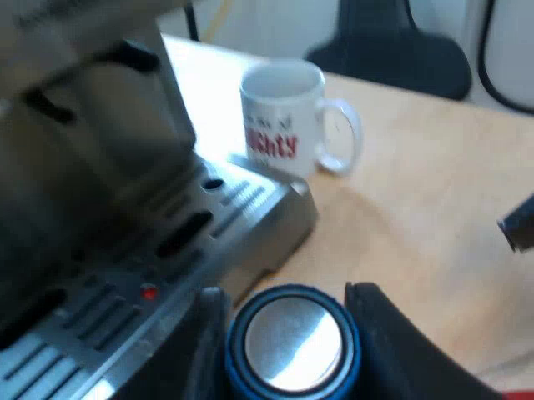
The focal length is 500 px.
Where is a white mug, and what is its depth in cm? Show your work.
Location: (284, 103)
Edges: (296, 60), (307, 176)
Size in pixels = sqrt((307 - 296)^2 + (176 - 60)^2) = 117 px
Real size: about 11.4 cm
Depth = focal length * real size / size in pixels = 500 * 11.4 / 117 = 48.7 cm
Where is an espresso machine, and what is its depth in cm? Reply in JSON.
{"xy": [121, 222], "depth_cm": 39.1}
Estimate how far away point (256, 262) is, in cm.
37.7
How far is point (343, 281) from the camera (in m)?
0.405
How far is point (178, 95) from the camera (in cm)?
43.7
